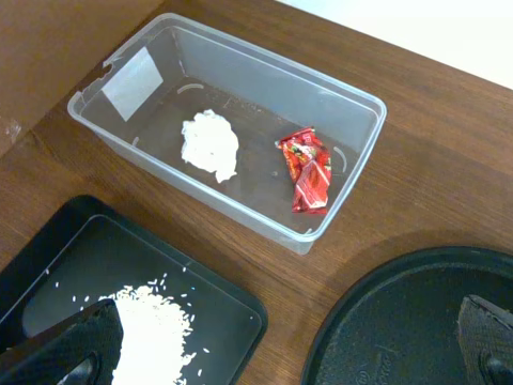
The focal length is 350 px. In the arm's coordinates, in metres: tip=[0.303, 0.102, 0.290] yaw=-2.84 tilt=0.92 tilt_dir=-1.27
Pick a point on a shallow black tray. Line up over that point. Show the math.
Shallow black tray: pixel (46, 257)
Going straight down, the gripper lands at: (292, 351)
Gap right in the image ≈ -0.280 m
Gap up in the image ≈ 0.094 m
Image right, in the arm's axes = (cos(yaw), sin(yaw)) = (cos(-2.84), sin(-2.84)) = (-0.955, -0.297)
Image up, in the arm's axes = (-sin(yaw), cos(yaw)) = (0.297, -0.955)
Move = gap right * image right + gap up * image up = -0.280 * (-0.955, -0.297) + 0.094 * (0.297, -0.955) = (0.295, -0.007) m
New position = tip + move = (0.303, 0.102) + (0.295, -0.007) = (0.598, 0.095) m
Distance to move = sqrt(0.295^2 + (-0.007)^2) = 0.295 m
Lined up to begin with (within 0.02 m)? 0.295 >= 0.02, so no
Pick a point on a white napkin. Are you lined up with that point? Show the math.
White napkin: pixel (212, 144)
Going straight down, the gripper lands at: (292, 351)
Gap right in the image ≈ -0.101 m
Gap up in the image ≈ 0.233 m
Image right, in the arm's axes = (cos(yaw), sin(yaw)) = (cos(-2.84), sin(-2.84)) = (-0.955, -0.297)
Image up, in the arm's axes = (-sin(yaw), cos(yaw)) = (0.297, -0.955)
Move = gap right * image right + gap up * image up = -0.101 * (-0.955, -0.297) + 0.233 * (0.297, -0.955) = (0.166, -0.193) m
New position = tip + move = (0.303, 0.102) + (0.166, -0.193) = (0.469, -0.091) m
Distance to move = sqrt(0.166^2 + (-0.193)^2) = 0.255 m
Lined up (within 0.02 m)? 0.255 >= 0.02, so no
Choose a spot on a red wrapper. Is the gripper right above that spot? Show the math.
Red wrapper: pixel (308, 170)
Going straight down, the gripper lands at: (292, 351)
Gap right in the image ≈ 0.018 m
Gap up in the image ≈ 0.198 m
Image right, in the arm's axes = (cos(yaw), sin(yaw)) = (cos(-2.84), sin(-2.84)) = (-0.955, -0.297)
Image up, in the arm's axes = (-sin(yaw), cos(yaw)) = (0.297, -0.955)
Move = gap right * image right + gap up * image up = 0.018 * (-0.955, -0.297) + 0.198 * (0.297, -0.955) = (0.042, -0.194) m
New position = tip + move = (0.303, 0.102) + (0.042, -0.194) = (0.345, -0.092) m
Distance to move = sqrt(0.042^2 + (-0.194)^2) = 0.198 m
Lined up (within 0.02 m)? 0.198 >= 0.02, so no
